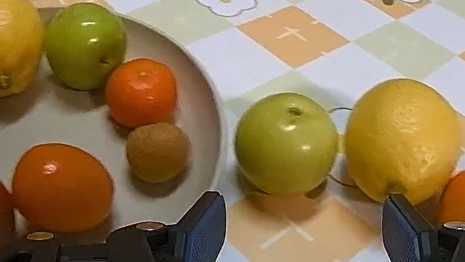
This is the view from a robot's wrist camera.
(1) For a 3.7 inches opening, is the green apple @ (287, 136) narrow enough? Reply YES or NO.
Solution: YES
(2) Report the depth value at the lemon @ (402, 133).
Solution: 8.4 inches
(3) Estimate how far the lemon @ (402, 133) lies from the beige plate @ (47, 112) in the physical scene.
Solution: 7.0 inches
